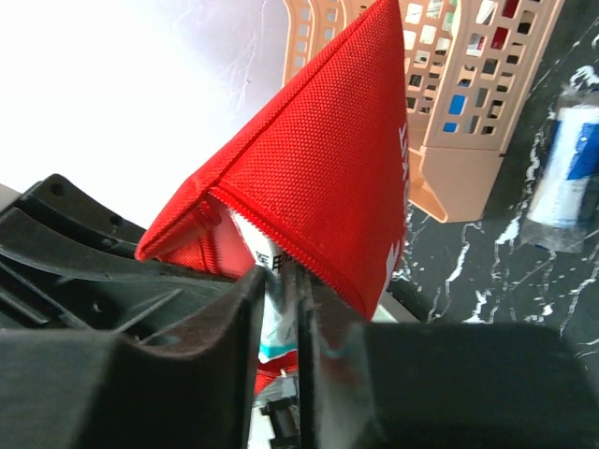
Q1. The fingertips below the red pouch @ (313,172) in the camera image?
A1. Yes

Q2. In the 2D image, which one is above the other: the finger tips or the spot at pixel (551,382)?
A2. The finger tips

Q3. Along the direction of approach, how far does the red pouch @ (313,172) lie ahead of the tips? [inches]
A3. 0.3 inches

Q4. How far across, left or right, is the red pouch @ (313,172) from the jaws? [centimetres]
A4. Right: 1.2 centimetres

